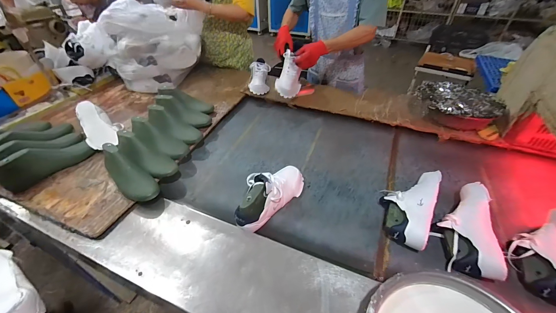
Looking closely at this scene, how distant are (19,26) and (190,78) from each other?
76.6 cm

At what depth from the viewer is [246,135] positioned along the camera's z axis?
3.578ft

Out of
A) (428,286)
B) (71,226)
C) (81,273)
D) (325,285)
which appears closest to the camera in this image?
(428,286)

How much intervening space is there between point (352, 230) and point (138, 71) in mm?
1279

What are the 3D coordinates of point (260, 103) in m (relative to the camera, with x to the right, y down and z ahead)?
(-0.089, -0.272, 1.266)

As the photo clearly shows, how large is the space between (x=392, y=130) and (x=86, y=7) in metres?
2.328

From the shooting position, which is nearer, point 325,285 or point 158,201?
point 325,285

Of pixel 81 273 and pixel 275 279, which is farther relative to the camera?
pixel 81 273

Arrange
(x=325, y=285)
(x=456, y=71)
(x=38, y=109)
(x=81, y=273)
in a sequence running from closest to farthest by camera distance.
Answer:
(x=325, y=285), (x=38, y=109), (x=81, y=273), (x=456, y=71)

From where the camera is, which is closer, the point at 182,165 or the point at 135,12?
the point at 182,165

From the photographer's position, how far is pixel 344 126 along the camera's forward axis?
113.3 cm

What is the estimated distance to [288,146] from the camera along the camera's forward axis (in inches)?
40.20

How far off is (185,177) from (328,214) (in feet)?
1.765

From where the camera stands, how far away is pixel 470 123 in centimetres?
104.5

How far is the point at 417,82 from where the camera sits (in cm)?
208.2

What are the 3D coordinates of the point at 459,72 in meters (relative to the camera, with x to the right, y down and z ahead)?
(1.249, -0.573, 1.678)

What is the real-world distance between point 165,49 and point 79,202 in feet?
3.114

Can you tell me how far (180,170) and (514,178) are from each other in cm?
119.6

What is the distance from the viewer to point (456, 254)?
635mm

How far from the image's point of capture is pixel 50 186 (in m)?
0.822

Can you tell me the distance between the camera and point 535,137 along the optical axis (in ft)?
2.951

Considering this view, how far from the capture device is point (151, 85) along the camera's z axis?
50.28 inches

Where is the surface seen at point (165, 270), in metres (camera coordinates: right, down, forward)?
(-0.288, 0.293, 0.629)
